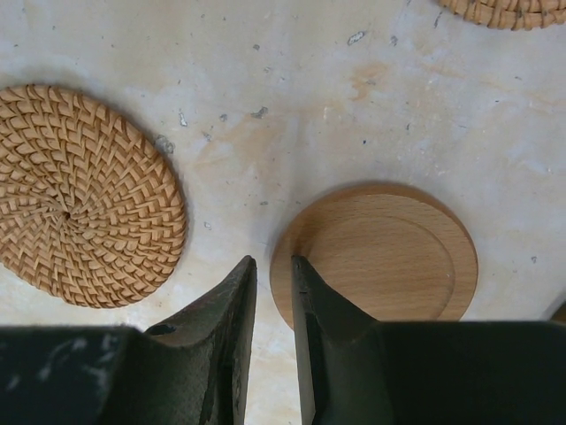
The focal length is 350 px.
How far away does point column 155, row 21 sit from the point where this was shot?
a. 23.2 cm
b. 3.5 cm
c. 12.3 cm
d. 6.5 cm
c
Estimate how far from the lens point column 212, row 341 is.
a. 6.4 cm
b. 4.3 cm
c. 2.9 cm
a
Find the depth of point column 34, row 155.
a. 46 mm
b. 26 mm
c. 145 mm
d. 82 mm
c
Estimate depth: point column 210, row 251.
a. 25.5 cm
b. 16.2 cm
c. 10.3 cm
b
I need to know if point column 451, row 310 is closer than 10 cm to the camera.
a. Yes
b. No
b
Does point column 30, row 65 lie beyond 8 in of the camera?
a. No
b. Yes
a
